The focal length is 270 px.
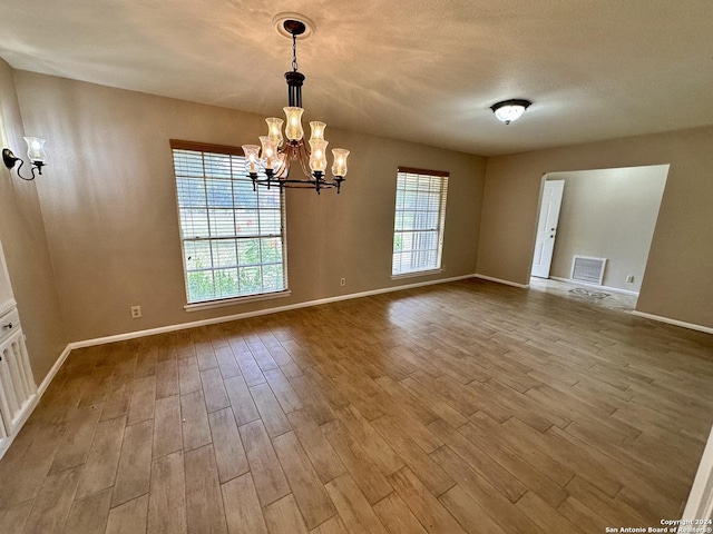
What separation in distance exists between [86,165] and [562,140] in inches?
233

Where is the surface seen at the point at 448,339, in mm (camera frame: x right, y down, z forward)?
(1044, 829, 3109)

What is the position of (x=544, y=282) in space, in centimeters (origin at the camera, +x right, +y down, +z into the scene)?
(398, 32, 581)

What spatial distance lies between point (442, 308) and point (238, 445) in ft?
10.4

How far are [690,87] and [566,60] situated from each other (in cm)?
132

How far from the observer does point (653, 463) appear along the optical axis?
5.27 feet

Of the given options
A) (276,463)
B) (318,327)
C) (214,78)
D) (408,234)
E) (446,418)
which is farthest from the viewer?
(408,234)

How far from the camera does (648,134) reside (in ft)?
12.0

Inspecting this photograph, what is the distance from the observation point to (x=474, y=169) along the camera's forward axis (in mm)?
5504

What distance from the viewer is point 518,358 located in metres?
2.74

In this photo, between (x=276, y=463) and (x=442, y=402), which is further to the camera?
(x=442, y=402)

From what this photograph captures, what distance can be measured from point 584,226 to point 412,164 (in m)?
3.94

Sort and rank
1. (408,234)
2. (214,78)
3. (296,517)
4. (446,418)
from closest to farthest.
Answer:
(296,517) → (446,418) → (214,78) → (408,234)

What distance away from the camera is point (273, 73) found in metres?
2.28

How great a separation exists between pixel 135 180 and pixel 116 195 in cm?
22

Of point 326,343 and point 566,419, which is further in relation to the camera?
point 326,343

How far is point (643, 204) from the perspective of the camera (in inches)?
191

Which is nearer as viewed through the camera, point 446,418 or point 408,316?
point 446,418

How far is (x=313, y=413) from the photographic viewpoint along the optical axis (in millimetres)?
1960

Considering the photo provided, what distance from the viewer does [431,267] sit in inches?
217

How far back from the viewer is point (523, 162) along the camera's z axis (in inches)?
201

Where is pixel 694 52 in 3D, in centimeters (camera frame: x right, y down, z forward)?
(221, -140, 179)

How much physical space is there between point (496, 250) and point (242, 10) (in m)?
5.58
